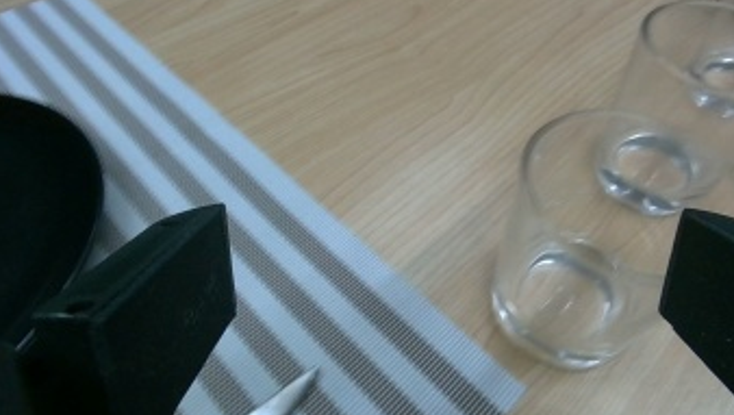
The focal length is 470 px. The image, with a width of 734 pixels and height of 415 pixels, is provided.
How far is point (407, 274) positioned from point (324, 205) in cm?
6.0

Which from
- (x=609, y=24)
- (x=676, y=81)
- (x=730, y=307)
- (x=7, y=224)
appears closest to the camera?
(x=730, y=307)

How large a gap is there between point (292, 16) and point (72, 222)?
222mm

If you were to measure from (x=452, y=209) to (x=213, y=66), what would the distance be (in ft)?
0.65

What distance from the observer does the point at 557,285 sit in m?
0.15

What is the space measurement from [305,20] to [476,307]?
261 millimetres

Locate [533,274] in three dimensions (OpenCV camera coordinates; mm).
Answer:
(58, 24, 160)

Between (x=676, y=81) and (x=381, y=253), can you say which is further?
(x=381, y=253)

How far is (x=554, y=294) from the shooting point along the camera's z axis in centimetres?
15.7

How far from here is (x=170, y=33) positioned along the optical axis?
0.36 meters

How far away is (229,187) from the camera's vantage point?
10.37 inches

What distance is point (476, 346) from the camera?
0.662ft

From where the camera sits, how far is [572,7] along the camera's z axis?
0.37 metres

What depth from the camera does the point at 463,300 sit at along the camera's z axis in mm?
216

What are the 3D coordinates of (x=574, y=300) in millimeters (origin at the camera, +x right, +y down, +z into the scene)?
(70, 31, 152)

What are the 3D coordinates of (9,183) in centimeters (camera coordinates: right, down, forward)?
(-18.4, -1.2, 25.8)

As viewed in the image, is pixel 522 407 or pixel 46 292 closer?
pixel 522 407

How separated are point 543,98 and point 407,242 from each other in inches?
5.72

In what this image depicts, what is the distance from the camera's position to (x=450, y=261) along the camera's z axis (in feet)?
0.75

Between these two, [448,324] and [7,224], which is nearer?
[448,324]

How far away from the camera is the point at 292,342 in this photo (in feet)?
0.68

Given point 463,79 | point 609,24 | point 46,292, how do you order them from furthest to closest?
1. point 609,24
2. point 463,79
3. point 46,292

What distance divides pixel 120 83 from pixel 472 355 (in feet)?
0.93
